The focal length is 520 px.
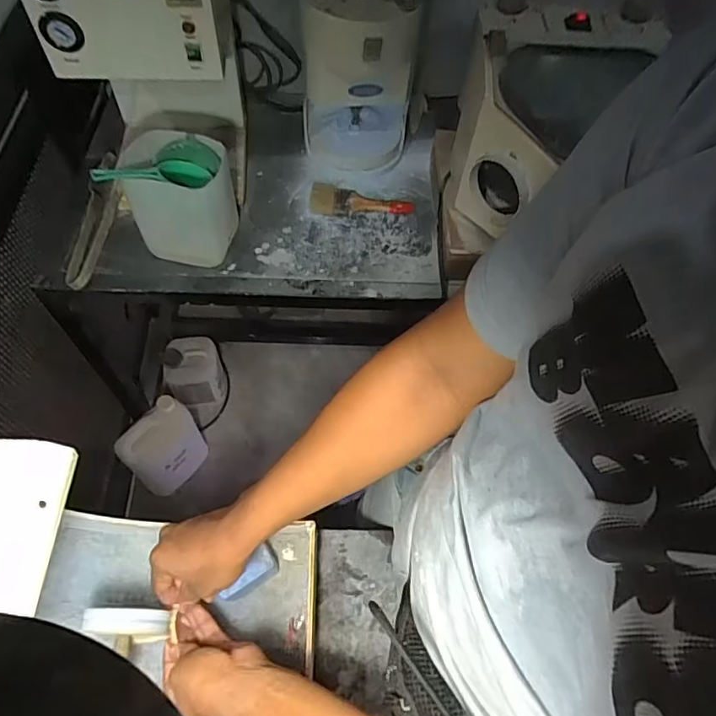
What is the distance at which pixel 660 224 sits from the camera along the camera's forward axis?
23.5 cm

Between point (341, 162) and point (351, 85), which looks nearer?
point (351, 85)

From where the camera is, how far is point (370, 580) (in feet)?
2.20

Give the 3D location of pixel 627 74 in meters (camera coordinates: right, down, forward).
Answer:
(0.410, -0.431, 0.786)

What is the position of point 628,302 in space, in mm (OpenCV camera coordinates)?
(127, -26, 246)

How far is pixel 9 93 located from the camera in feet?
3.07

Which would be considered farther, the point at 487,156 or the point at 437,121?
the point at 437,121

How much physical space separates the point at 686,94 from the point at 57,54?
803mm

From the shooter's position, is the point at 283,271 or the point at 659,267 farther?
the point at 283,271

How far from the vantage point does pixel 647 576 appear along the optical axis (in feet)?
0.79

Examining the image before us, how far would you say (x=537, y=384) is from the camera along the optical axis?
0.991ft

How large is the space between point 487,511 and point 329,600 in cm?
38.8

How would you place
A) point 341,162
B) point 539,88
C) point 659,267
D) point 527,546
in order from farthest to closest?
point 341,162
point 539,88
point 527,546
point 659,267

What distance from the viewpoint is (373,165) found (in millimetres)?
1020

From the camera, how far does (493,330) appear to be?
36.7 centimetres

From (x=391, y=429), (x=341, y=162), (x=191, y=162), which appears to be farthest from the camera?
(x=341, y=162)

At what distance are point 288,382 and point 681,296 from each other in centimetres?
136.7

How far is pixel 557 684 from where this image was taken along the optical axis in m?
0.31

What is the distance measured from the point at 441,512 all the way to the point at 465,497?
39mm

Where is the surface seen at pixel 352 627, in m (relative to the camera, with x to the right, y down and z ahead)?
(-0.007, 0.324, 0.640)

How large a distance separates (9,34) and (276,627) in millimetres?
1018

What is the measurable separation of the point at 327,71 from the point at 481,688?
0.88 m

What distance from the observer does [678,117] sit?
0.763ft
